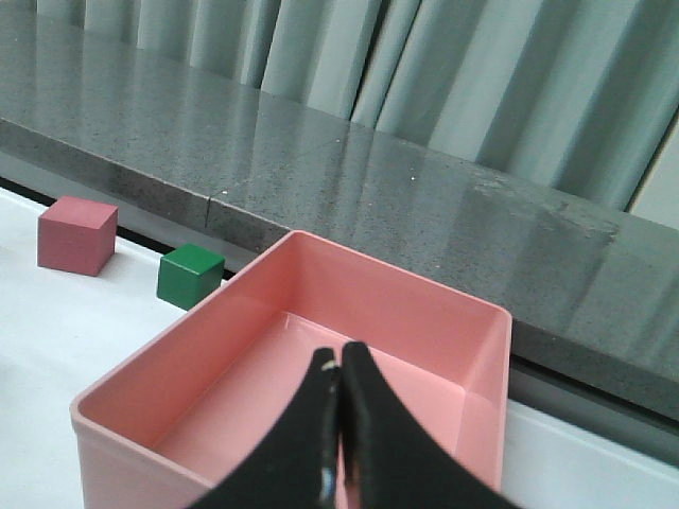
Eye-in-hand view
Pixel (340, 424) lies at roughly 88 millimetres from the camera.
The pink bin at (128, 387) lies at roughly 333 millimetres from the camera.
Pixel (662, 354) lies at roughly 538 millimetres from the camera.
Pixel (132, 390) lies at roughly 337 millimetres from the camera.
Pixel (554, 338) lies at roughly 518 millimetres from the camera.
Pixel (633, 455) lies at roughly 532 millimetres from the camera.
